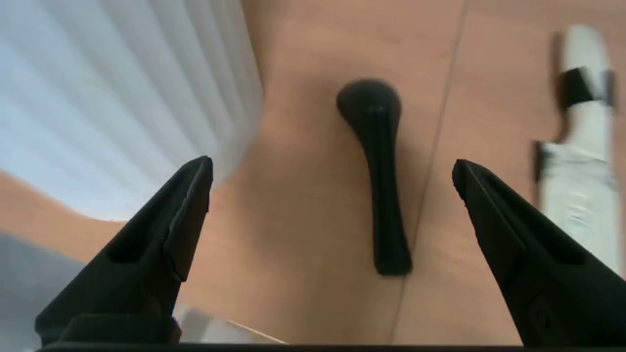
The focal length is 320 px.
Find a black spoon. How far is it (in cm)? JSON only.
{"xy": [380, 186], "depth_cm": 21.8}
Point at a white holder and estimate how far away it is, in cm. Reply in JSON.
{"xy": [116, 88], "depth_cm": 11.6}
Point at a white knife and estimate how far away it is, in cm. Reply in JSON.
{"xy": [577, 167], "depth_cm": 23.7}
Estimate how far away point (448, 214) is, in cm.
23.2
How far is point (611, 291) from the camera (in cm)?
6.6
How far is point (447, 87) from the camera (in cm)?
29.2
